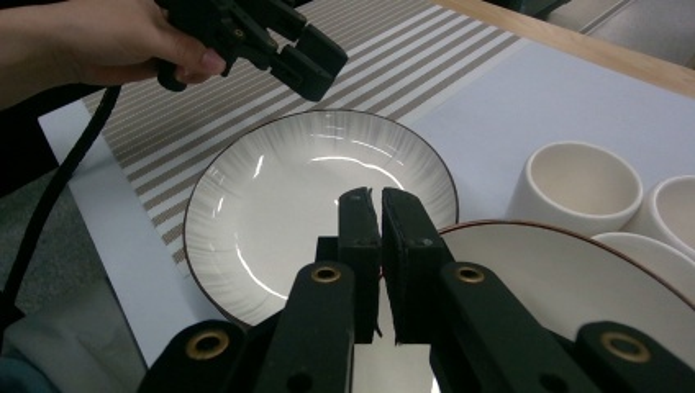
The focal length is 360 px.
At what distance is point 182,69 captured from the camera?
26.8 centimetres

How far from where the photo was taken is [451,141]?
1.079 ft

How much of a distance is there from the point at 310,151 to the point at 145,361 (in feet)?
0.63

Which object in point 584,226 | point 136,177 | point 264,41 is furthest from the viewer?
point 136,177

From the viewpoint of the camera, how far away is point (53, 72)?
0.26 meters

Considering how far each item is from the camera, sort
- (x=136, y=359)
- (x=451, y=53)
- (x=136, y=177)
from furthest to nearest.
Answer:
(x=451, y=53) > (x=136, y=177) > (x=136, y=359)

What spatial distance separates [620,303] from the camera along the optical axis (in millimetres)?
101

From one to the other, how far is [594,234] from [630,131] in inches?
7.39

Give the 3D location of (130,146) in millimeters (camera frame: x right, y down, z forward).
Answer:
(-221, -51, 362)

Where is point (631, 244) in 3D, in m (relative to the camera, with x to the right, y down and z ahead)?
(0.148, 0.025, 0.183)

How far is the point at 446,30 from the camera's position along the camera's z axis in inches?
17.87

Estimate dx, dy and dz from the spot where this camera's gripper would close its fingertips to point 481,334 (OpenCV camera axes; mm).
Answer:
(12, 15, -57)

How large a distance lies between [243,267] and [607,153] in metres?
0.25

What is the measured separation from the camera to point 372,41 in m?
0.45

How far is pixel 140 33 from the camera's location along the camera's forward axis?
24.3 cm

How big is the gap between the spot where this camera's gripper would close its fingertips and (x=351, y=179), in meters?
0.18

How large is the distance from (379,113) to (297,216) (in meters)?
0.15

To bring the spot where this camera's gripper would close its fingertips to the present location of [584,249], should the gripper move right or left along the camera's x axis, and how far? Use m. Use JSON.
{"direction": "right", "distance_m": 0.064}

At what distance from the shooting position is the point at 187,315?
0.811 feet

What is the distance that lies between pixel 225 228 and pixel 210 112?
0.18 metres

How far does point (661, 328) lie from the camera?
9.6cm

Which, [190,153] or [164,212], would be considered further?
[190,153]

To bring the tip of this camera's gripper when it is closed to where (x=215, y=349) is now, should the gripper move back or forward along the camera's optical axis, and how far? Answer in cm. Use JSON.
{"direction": "back", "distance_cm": 5.7}

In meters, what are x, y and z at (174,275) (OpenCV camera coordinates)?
(-0.129, 0.060, 0.267)

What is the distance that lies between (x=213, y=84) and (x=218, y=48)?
217 mm

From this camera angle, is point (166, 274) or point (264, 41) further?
point (166, 274)
